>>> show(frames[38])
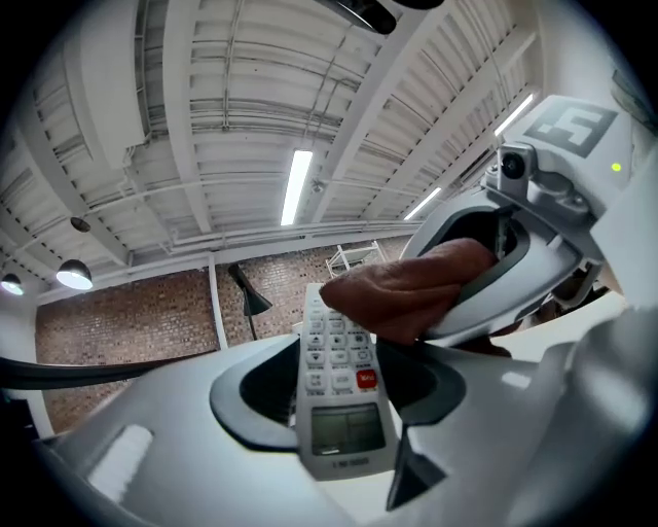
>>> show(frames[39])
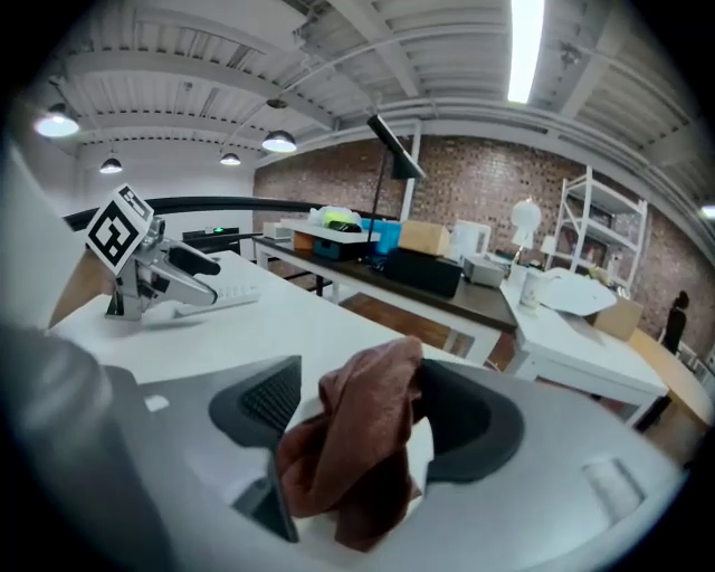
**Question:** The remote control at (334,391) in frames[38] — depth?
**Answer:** About 6 cm

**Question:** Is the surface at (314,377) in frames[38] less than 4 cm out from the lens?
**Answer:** No

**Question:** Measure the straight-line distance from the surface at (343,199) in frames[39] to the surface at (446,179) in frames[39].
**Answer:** About 186 cm

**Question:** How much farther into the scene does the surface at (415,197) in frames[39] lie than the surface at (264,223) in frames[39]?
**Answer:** About 147 cm

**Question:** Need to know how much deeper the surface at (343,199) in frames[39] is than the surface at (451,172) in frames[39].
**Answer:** About 112 cm

